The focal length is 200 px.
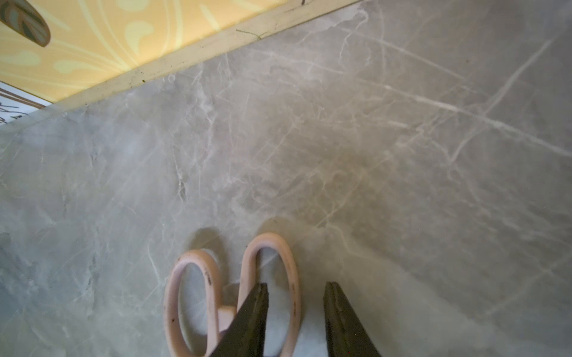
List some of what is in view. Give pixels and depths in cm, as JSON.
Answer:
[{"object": "pink scissors", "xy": [191, 305], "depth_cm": 11.9}]

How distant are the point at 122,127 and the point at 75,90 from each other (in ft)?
0.249

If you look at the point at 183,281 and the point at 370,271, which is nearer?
the point at 370,271

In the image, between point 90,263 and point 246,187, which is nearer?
point 246,187

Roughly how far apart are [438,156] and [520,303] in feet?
0.210

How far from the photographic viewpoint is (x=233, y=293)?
112 mm

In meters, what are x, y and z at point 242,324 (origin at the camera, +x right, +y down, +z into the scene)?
(-0.017, 0.046, 0.068)

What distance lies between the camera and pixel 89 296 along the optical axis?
13.9 centimetres

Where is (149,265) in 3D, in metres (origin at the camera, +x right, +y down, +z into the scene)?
(-0.093, 0.052, 0.130)

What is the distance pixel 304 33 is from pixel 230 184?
10.1 cm

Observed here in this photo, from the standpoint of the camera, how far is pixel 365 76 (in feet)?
0.373

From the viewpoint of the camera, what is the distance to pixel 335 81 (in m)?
0.118

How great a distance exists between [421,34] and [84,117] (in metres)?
0.253

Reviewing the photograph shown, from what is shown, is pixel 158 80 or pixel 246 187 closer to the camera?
pixel 246 187

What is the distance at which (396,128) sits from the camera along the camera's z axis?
105 millimetres

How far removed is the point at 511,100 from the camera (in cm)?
9.5

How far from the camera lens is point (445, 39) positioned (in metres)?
0.106

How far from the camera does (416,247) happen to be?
9.3 centimetres
